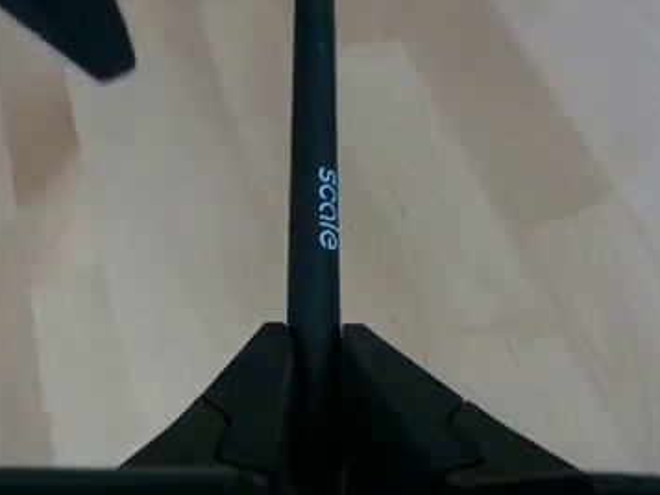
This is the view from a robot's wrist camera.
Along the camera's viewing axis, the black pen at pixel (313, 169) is 0.118 metres out.
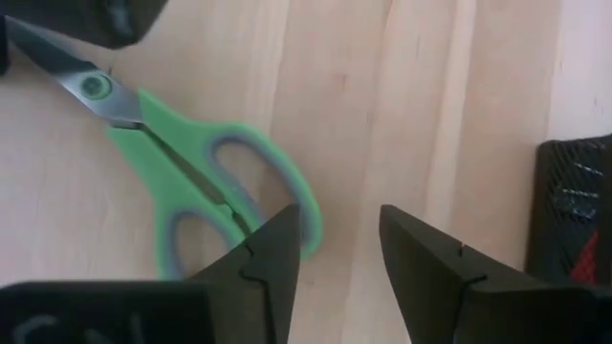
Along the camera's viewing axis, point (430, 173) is 0.153 metres out.
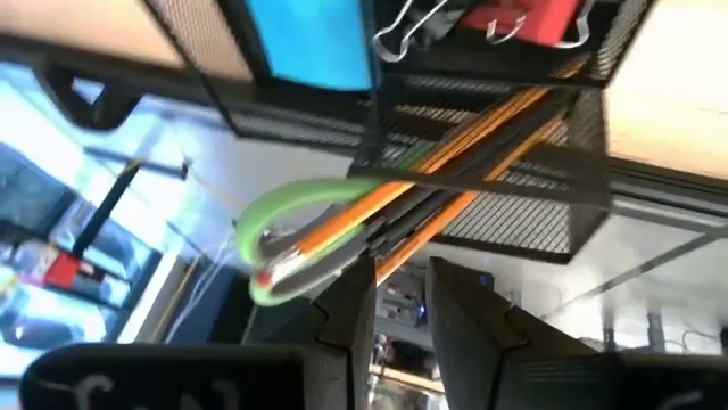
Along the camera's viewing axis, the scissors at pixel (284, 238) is 0.149 metres out.
